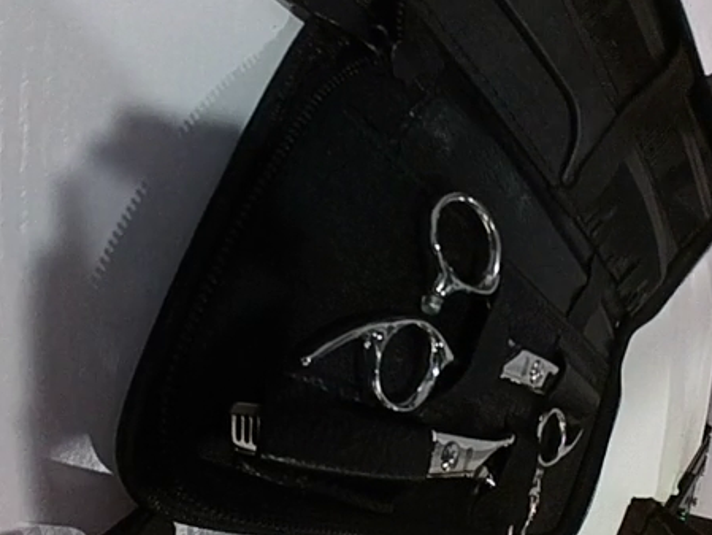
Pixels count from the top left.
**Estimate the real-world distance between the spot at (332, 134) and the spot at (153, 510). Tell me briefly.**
Around 8.4 cm, point to point.

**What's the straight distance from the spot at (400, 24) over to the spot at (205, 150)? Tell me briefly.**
Around 5.7 cm, point to point.

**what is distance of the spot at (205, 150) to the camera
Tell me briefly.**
I'd say 10.1 cm.

